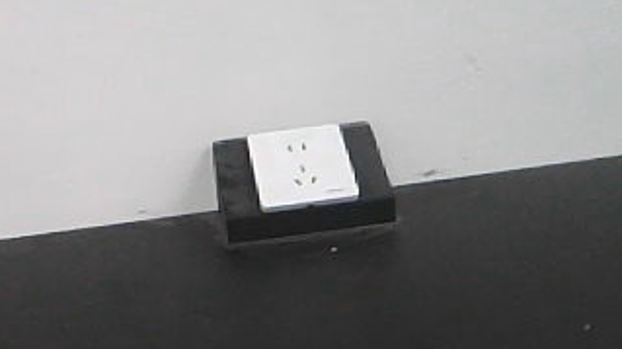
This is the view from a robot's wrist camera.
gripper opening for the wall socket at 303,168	8.5 cm
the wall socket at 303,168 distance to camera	84.3 cm
